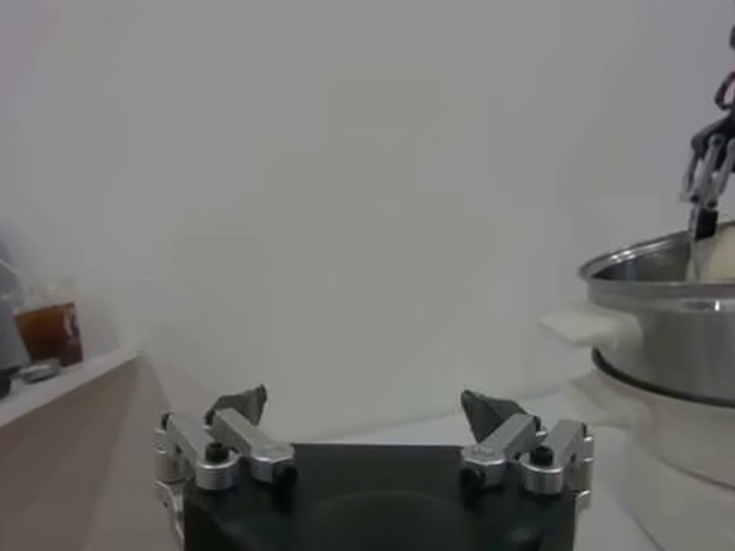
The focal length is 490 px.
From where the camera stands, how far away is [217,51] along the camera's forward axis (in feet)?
2.335

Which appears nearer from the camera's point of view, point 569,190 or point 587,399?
point 587,399

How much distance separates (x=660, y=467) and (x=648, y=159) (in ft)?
1.603

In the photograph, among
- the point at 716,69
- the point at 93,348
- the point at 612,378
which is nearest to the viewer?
the point at 612,378

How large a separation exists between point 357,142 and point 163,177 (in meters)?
0.299

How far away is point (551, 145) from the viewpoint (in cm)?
70.0

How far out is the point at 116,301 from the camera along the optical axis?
0.766 m

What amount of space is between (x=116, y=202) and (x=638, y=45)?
78.8 centimetres

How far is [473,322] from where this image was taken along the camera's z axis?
733mm

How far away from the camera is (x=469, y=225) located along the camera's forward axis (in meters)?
0.718

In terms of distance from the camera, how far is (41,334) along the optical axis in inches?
27.14

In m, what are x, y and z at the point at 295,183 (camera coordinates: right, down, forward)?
(-0.107, -0.136, 0.726)

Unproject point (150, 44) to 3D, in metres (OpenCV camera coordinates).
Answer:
(-0.324, -0.344, 0.717)

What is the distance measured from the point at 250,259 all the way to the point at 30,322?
327mm

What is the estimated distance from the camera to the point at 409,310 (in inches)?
28.99

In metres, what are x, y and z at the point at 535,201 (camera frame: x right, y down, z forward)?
(0.237, -0.105, 0.710)

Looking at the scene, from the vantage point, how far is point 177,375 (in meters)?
0.772

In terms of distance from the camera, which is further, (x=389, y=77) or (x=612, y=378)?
(x=389, y=77)

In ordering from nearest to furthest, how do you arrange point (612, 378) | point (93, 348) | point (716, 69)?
point (612, 378)
point (716, 69)
point (93, 348)

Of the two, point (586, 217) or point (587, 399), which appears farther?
point (586, 217)

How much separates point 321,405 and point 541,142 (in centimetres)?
50.2

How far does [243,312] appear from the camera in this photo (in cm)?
75.2

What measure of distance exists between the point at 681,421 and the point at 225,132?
654 mm
